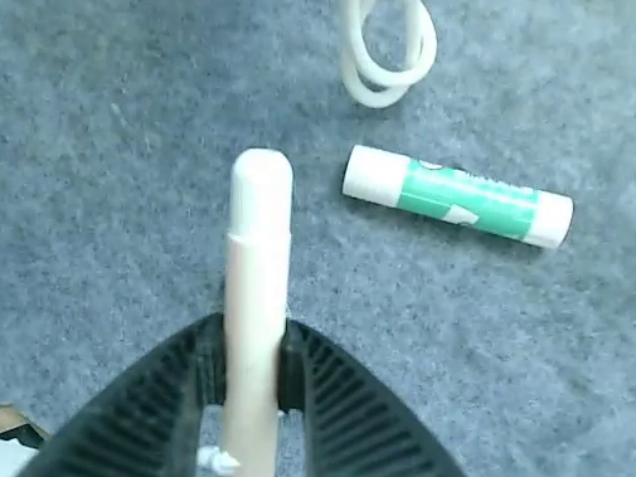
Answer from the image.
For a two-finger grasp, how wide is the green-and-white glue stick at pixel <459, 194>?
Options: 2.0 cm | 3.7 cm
2.0 cm
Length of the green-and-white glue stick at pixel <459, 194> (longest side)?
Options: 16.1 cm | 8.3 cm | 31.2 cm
8.3 cm
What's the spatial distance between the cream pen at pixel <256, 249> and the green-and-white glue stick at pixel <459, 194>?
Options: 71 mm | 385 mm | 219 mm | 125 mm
125 mm
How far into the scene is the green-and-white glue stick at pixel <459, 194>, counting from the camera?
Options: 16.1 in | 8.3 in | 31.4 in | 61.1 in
8.3 in
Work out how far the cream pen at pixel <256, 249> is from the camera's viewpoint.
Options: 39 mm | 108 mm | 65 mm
108 mm
